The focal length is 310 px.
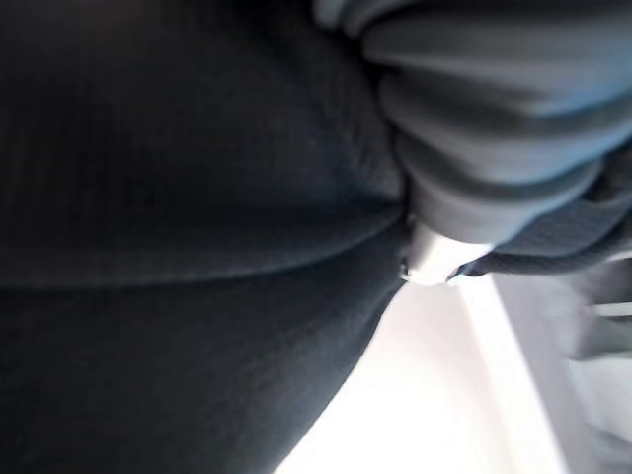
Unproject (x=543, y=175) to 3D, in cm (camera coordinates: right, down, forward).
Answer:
(4.3, -1.5, 6.0)

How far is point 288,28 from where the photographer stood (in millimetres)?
66

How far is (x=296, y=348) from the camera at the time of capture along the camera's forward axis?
2.99 inches

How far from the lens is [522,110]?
0.051 m

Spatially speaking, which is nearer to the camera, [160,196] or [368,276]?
[160,196]

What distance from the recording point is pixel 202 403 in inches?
2.62

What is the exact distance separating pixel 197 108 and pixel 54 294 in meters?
0.043

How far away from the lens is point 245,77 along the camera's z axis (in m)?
0.065

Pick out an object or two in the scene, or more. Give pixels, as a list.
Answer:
- black garment [178,198]

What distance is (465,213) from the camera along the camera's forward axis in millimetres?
73

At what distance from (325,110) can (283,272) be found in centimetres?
3.9

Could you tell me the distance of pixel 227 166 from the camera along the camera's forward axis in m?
0.065

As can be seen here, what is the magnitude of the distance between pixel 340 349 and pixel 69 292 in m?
0.061

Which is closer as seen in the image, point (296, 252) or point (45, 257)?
point (45, 257)

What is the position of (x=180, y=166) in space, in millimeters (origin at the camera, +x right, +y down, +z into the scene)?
(-28, -18, 62)

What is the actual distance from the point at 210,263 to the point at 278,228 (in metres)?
0.016

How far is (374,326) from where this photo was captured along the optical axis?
98 millimetres
